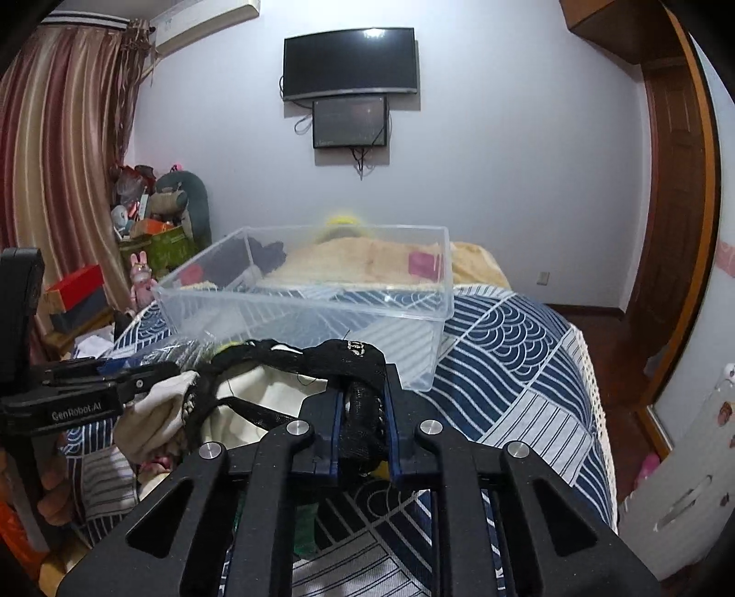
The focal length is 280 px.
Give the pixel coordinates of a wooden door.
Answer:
[675,206]

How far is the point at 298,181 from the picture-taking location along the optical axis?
1.48m

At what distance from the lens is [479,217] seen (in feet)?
4.72

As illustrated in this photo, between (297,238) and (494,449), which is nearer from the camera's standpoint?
(494,449)

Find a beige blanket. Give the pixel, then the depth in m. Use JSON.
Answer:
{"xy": [367, 257], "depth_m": 0.318}

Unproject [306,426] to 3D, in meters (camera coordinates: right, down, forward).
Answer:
(-0.016, 0.036, 0.078)

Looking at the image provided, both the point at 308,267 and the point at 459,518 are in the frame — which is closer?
the point at 459,518

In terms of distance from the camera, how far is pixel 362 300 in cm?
30.8

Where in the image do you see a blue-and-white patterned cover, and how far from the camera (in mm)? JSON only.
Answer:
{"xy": [506, 349], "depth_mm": 213}

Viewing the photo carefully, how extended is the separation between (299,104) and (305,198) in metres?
0.56

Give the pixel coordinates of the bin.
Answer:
[321, 299]

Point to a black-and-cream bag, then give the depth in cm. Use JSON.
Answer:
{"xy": [257, 380], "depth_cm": 13.4}

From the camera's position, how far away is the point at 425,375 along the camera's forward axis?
187 mm

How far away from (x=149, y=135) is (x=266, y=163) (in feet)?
3.47

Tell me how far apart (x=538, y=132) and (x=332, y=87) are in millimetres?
1153

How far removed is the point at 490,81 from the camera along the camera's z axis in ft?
3.47

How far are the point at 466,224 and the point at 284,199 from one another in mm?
1044

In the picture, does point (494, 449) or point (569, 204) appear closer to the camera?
point (494, 449)

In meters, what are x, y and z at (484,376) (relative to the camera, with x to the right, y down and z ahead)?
(0.096, 0.054, 0.198)

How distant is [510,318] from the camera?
9.35 inches

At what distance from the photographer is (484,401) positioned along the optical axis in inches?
7.19

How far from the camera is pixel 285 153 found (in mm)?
1403
